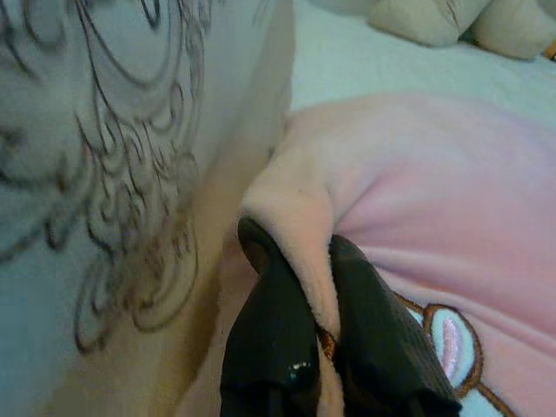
Guess how far the spot at pixel column 327, row 190 is from the lens. In centimeters, please.
Answer:
The spot at pixel column 327, row 190 sits about 10.7 centimetres away.
Please estimate how far the spot at pixel column 504, row 89 lies from the spot at pixel column 176, row 188. In centimeters, please.
Answer:
Approximately 100.7 centimetres.
Distance of the spot at pixel column 526, row 368 relative to the spot at pixel column 421, row 50? In centimeters, please.
Answer:
Estimated: 100.8 centimetres.
distance from the spot at pixel column 327, row 190 to the spot at pixel column 169, row 43? In centimeters, please.
Answer:
Around 6.7 centimetres, point to point.
